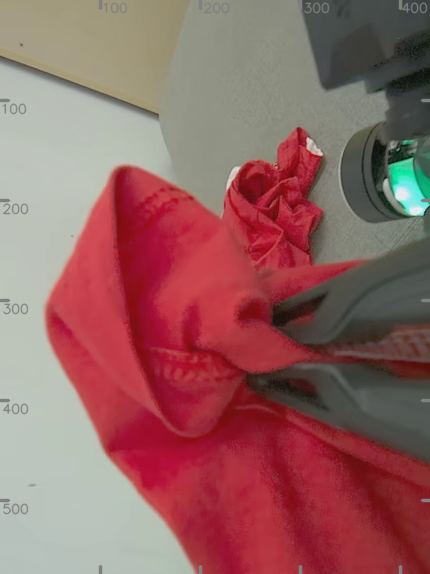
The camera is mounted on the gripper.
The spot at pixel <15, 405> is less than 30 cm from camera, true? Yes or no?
no

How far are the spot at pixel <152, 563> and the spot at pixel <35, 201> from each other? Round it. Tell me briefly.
78 cm or so.

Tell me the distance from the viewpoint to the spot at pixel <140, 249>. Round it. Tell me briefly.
Approximately 11 cm.

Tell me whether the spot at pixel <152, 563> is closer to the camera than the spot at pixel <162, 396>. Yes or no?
no

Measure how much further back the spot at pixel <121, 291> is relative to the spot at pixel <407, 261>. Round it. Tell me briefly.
My estimate is 3 cm.

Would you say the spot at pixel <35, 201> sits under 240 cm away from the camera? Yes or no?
yes

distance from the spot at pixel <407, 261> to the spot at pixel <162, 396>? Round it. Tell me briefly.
roughly 5 cm

